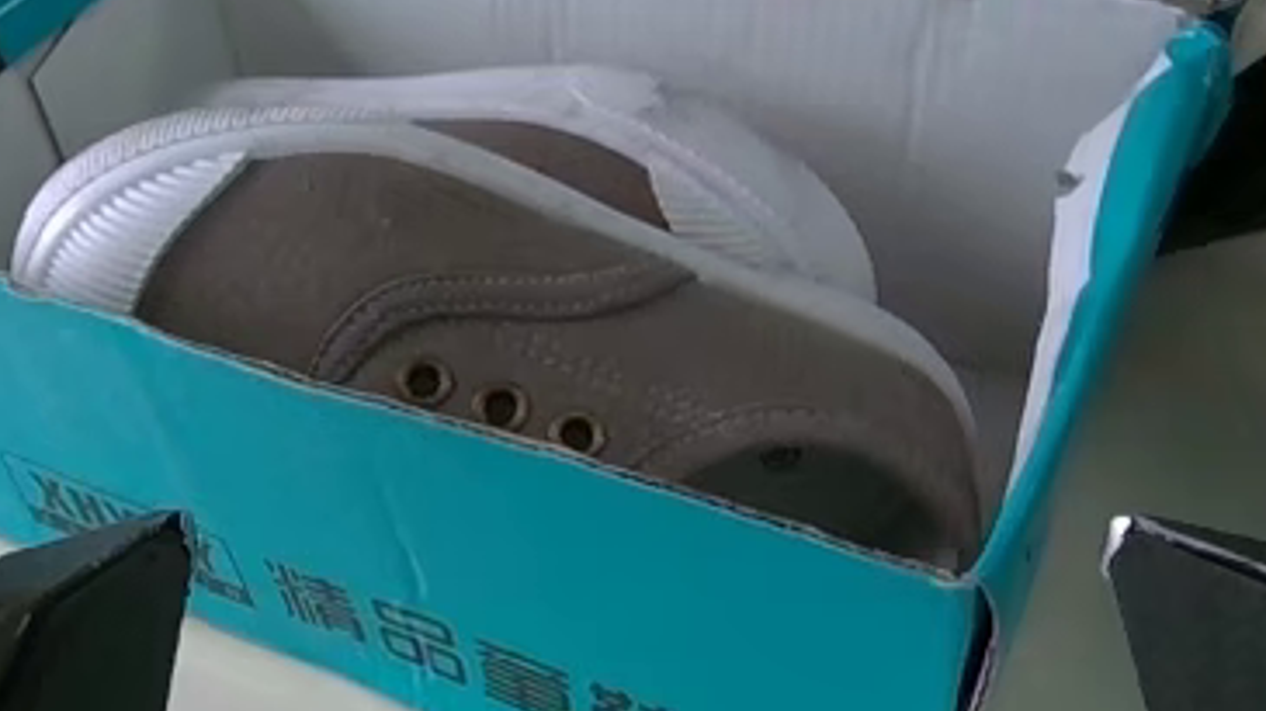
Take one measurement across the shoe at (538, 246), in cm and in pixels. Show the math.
True span ≈ 12.3 cm
Edge pixels: (139, 125), (952, 372)
Span in the image = √((952 - 139)² + (372 - 125)²) = 850 px
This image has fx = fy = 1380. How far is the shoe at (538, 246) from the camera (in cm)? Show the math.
Distance from the camera = focal length × true span / span in the image = 1380 × 12.3 / 850 = 20.0 cm
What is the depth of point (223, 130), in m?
0.197
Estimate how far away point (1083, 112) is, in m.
0.215
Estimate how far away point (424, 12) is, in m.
0.262
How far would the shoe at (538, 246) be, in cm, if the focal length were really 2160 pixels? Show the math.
Distance from the camera = focal length × true span / span in the image = 2160 × 12.3 / 850 = 31.3 cm
